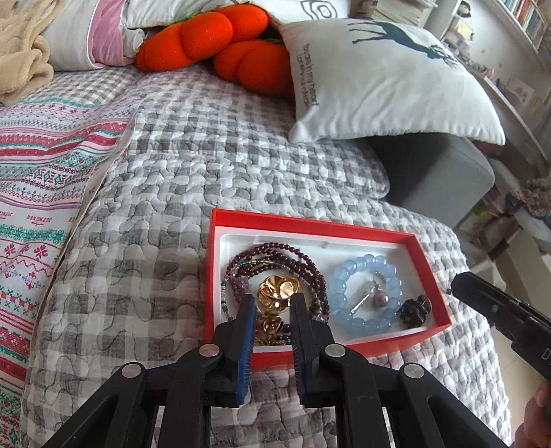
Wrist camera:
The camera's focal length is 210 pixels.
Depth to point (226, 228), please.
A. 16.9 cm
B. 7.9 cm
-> A
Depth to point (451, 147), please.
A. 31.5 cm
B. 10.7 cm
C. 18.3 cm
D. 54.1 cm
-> A
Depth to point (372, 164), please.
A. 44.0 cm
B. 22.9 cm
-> A
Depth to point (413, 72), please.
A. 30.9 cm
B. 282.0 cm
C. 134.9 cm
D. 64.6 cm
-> A
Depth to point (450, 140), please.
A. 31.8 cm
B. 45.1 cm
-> A
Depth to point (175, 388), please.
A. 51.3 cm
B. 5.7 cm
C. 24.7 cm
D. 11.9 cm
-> B
